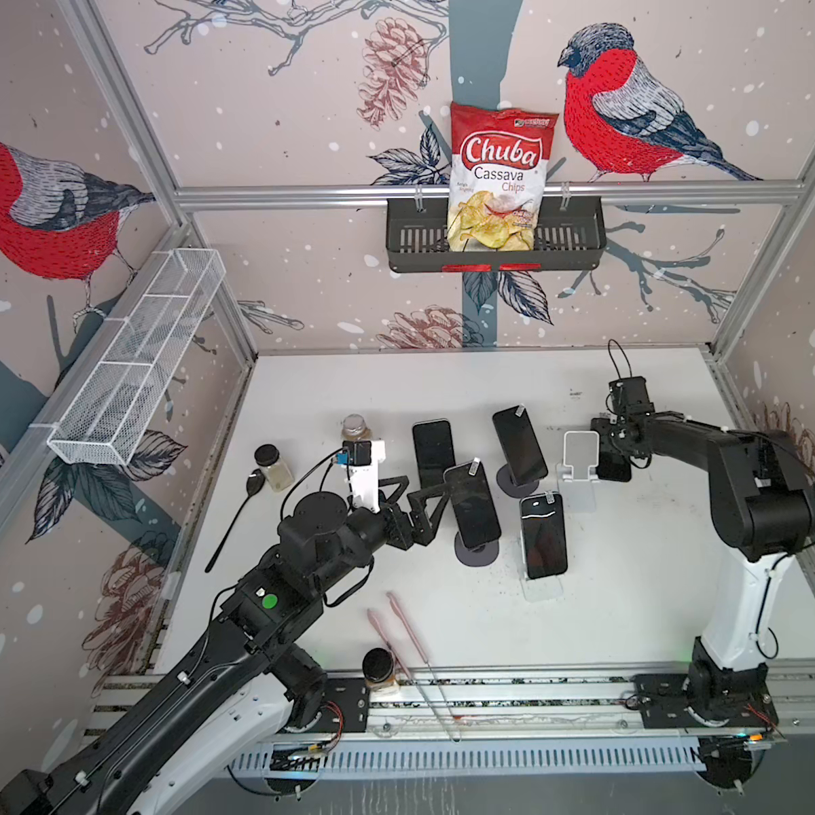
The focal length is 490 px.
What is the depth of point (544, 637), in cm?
82.0
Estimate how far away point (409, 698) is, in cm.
77.4
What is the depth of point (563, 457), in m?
0.936
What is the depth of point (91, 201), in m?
0.776
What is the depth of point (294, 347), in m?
1.269
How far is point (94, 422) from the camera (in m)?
0.708
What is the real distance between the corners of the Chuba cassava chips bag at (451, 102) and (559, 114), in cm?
18.5
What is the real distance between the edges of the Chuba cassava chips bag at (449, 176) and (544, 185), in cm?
16.7
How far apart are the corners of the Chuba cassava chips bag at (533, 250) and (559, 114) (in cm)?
22.8
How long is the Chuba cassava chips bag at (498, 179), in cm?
23.5
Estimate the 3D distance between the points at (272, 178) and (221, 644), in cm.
81.1
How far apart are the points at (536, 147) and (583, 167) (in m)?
0.143
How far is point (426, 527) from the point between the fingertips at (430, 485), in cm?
9.5
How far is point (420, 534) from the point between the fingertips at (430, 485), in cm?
9.8
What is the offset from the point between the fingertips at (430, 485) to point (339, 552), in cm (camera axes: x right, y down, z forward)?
-9.2, 4.5, -15.8
